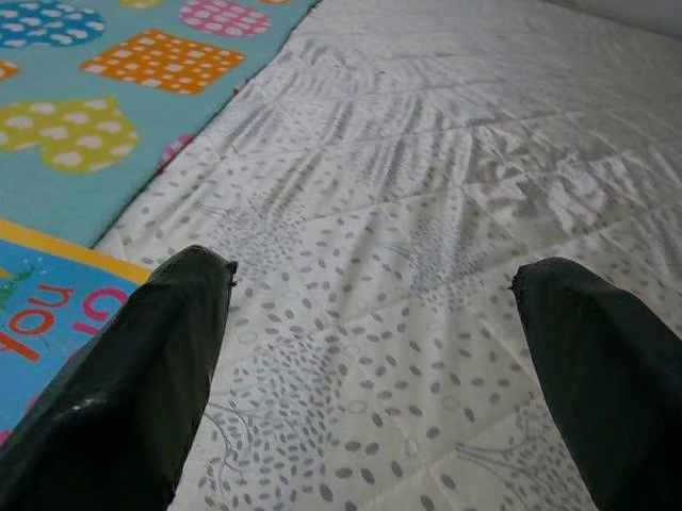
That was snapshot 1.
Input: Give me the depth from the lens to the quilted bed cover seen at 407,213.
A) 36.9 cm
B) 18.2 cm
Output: A) 36.9 cm
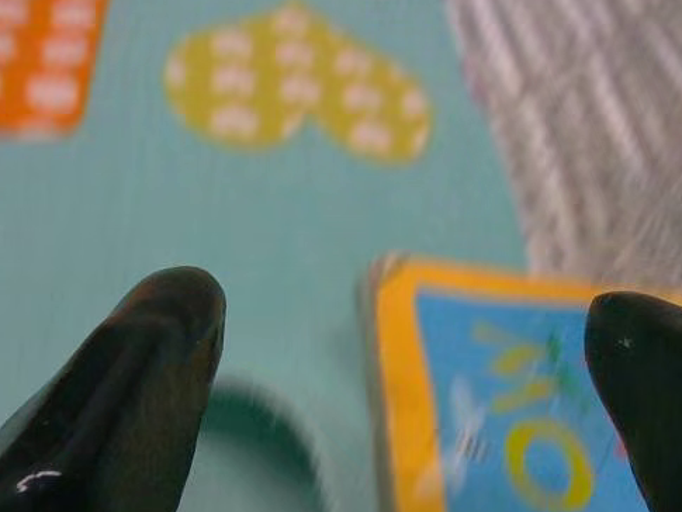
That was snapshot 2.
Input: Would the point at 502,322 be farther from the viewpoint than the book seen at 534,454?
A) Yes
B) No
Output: A) Yes
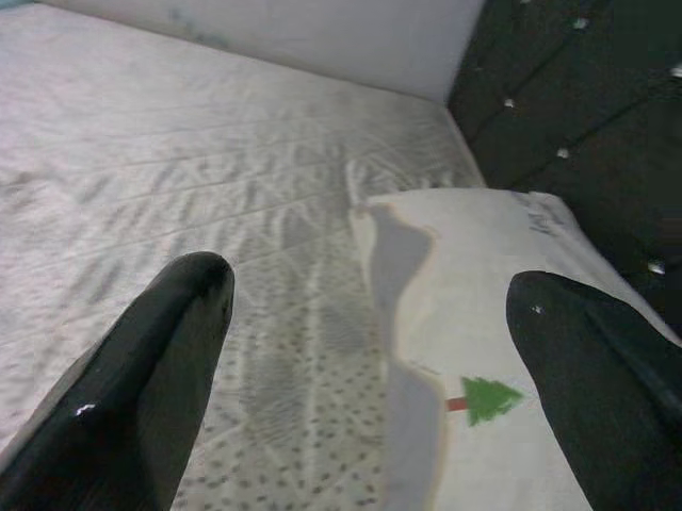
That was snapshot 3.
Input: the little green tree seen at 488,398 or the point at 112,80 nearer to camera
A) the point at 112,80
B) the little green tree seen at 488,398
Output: B) the little green tree seen at 488,398
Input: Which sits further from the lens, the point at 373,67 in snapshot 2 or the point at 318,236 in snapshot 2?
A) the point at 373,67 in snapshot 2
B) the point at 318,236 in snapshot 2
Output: A) the point at 373,67 in snapshot 2
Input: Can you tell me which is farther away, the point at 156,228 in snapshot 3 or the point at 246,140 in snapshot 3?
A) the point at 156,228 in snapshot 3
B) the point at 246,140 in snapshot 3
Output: B) the point at 246,140 in snapshot 3
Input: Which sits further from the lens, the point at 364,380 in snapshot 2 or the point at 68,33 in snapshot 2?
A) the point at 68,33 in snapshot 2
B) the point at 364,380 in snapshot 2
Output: A) the point at 68,33 in snapshot 2
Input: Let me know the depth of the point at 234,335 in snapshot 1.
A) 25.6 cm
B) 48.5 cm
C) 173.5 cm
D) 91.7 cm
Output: A) 25.6 cm
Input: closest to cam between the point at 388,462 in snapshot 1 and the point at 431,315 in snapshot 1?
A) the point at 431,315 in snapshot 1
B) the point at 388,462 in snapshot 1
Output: B) the point at 388,462 in snapshot 1
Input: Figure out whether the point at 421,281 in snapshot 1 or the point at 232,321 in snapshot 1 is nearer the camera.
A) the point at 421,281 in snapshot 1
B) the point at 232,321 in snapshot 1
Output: B) the point at 232,321 in snapshot 1
